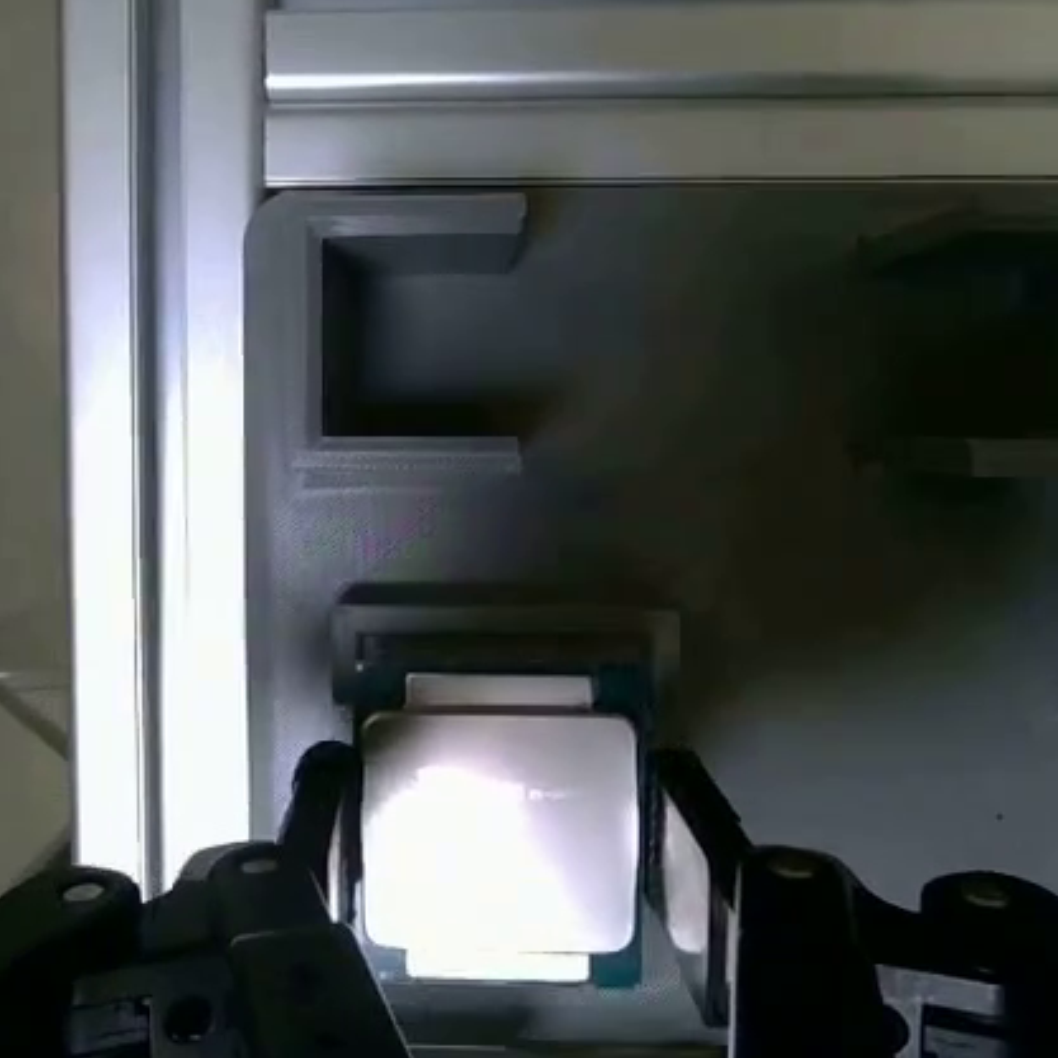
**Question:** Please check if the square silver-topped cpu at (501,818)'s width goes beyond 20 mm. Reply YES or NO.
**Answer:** YES

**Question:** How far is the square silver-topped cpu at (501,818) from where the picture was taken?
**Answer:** Around 0.145 m

